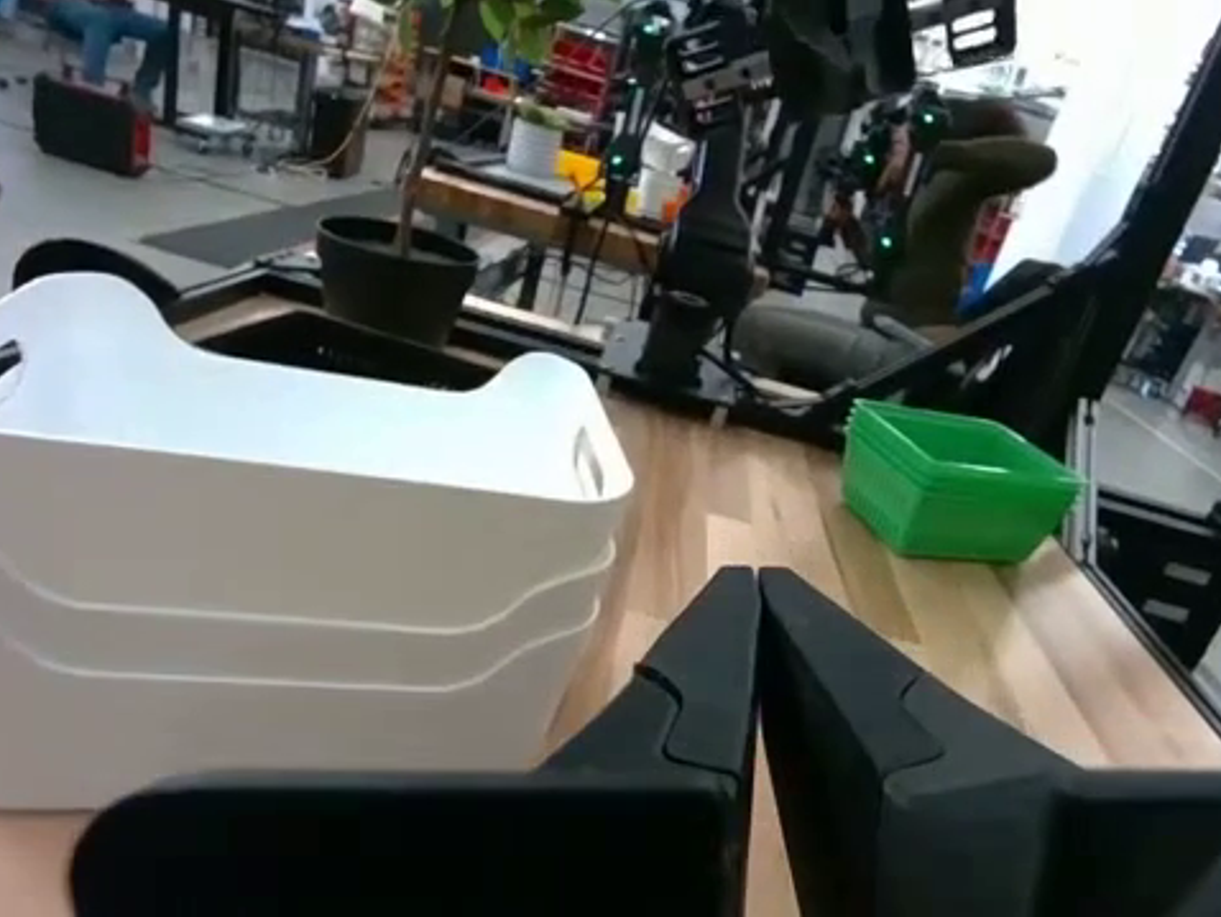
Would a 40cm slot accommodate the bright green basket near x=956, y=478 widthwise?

Yes.

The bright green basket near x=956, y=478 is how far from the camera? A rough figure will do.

Approximately 57cm.

